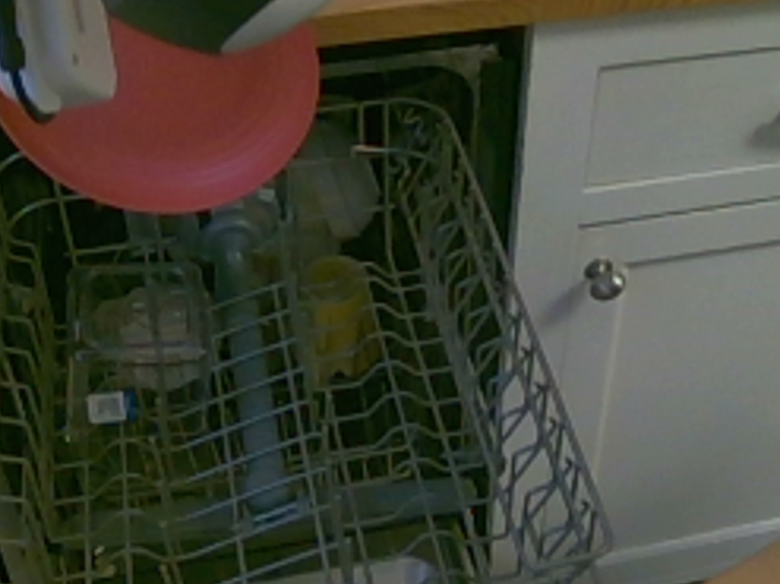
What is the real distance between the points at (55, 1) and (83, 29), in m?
0.036
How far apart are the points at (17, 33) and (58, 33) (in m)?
0.020
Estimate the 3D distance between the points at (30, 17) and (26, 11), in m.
0.003
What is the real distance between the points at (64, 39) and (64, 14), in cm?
1.2
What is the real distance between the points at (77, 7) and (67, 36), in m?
0.026
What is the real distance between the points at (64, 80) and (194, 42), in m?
0.162
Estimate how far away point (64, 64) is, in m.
0.534
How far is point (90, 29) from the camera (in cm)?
57.2
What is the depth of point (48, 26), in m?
0.523
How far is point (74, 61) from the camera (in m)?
0.543
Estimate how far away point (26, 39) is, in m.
0.524
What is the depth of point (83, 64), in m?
0.555
